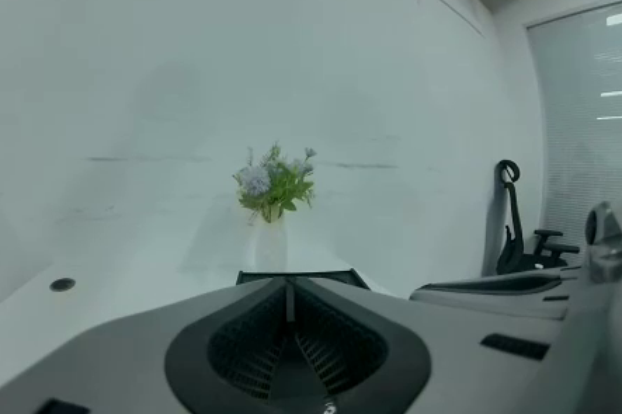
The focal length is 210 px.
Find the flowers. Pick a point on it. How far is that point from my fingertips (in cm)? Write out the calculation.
Where the fingertips would meet: at (305, 277), depth ~ 11.0 cm
Flowers: at (274, 185), depth ~ 36.6 cm
Ahead = object depth - fingertip depth = 36.6 - 11.0 = 25.6 cm
Right of the fingertips ~ -3.6 cm
Down from the fingertips ~ -4.2 cm
Straight-line distance = sqrt(ahead**2 + right**2 + down**2) = sqrt(25.6**2 + (-3.6)**2 + (-4.2)**2) = 26.2 cm
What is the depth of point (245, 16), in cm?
51.2
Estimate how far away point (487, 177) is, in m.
1.036
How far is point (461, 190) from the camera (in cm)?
90.5
